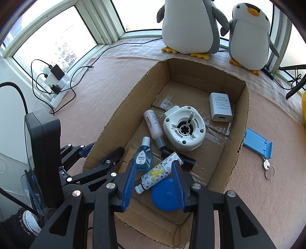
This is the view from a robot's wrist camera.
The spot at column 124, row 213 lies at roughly 122 mm from the camera.
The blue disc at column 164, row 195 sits 146 mm from the camera.
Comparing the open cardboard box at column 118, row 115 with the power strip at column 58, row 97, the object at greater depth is the power strip.
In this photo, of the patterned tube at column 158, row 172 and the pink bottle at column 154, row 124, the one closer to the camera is the patterned tube.
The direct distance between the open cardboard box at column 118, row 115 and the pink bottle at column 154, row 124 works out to 58 mm.
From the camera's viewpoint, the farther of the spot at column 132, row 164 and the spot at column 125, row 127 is the spot at column 125, row 127.
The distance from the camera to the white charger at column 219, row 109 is 166 mm.
